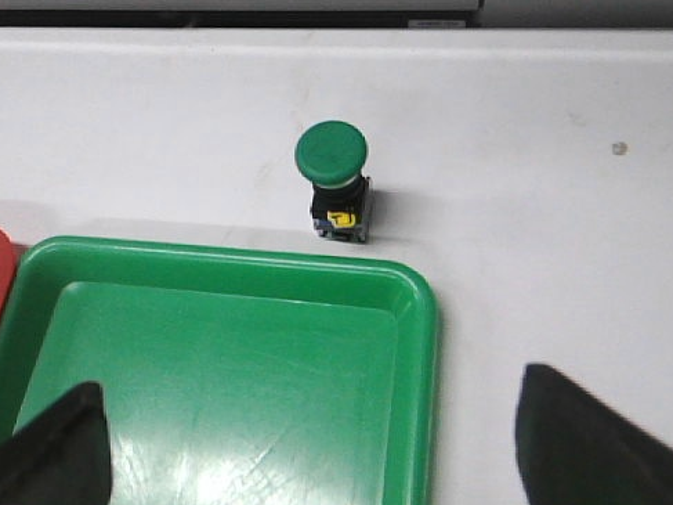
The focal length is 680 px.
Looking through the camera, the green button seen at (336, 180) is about 13.6 in away.
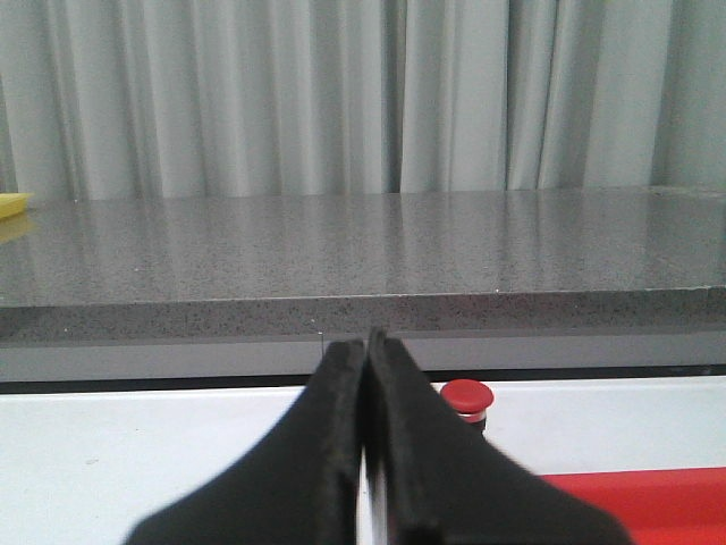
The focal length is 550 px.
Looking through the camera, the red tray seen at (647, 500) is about 14.7 in away.
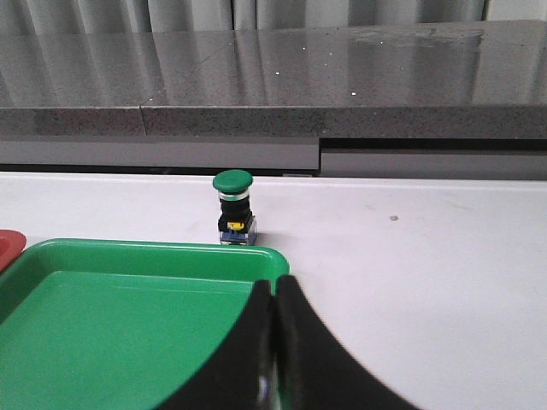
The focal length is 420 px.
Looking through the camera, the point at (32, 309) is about 14.3 in away.
